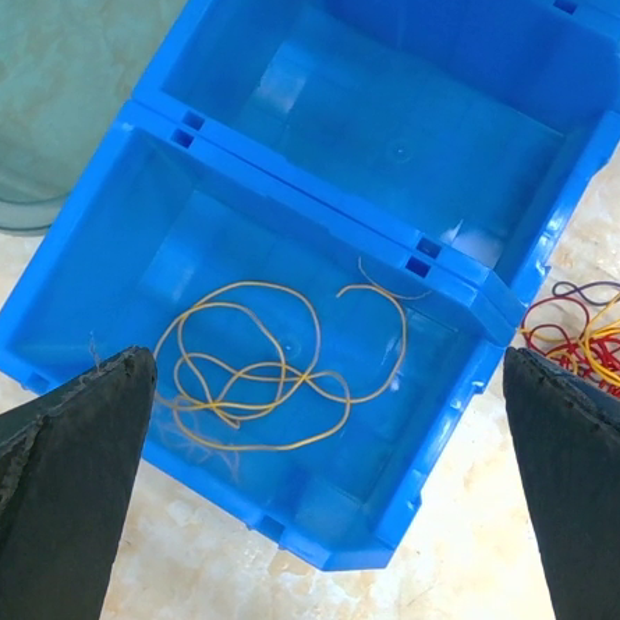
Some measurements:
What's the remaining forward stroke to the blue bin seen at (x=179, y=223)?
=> Close to 216 mm.
